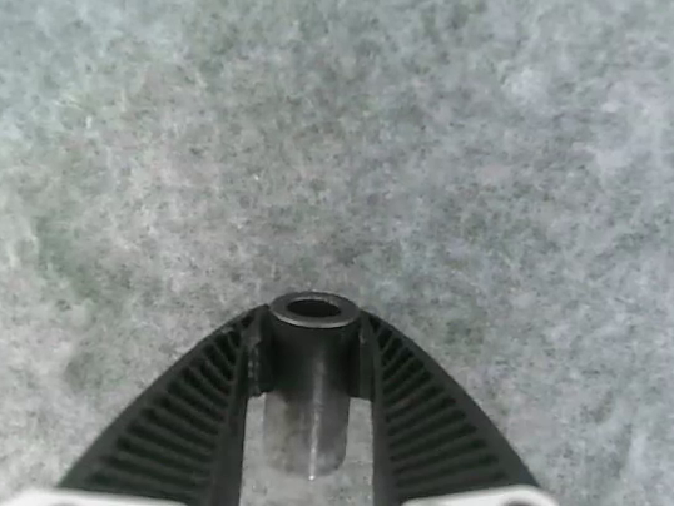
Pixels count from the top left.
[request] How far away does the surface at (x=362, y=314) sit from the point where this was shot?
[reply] Approx. 12.3 centimeters
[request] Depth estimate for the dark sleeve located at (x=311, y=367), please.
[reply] Approx. 11.3 centimeters
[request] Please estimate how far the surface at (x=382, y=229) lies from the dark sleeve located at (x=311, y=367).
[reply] Approx. 3.5 centimeters
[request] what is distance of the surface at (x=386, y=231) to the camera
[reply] Approx. 12.8 centimeters
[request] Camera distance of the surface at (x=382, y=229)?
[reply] Approx. 12.8 centimeters
